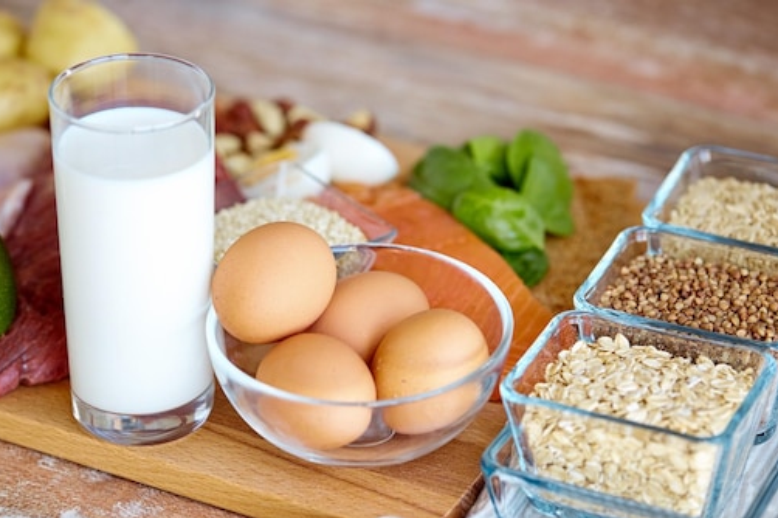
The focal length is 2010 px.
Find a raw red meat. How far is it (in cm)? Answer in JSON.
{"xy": [45, 292], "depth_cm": 92.0}
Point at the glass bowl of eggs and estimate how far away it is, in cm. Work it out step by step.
Location: (352, 343)
Opposite edges: (206, 318), (501, 368)
Size in pixels = sqrt((501 - 206)**2 + (368 - 318)**2) = 299 px
True size ~ 12.0 cm
Distance from the camera = focal length * true size / size in pixels = 2010 * 12.0 / 299 = 80.7 cm
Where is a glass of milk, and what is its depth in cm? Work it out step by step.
Location: (137, 241)
Opposite edges: (130, 55), (143, 442)
Size in pixels = sqrt((143 - 130)**2 + (442 - 55)**2) = 387 px
True size ~ 15.7 cm
Distance from the camera = focal length * true size / size in pixels = 2010 * 15.7 / 387 = 81.5 cm
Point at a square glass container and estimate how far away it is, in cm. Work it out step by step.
Location: (637, 428)
Opposite edges: (510, 419), (755, 428)
Size in pixels = sqrt((755 - 510)**2 + (428 - 419)**2) = 245 px
True size ~ 9.6 cm
Distance from the camera = focal length * true size / size in pixels = 2010 * 9.6 / 245 = 78.8 cm
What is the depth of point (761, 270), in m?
0.911
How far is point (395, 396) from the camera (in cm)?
80.7
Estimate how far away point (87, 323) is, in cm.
82.6
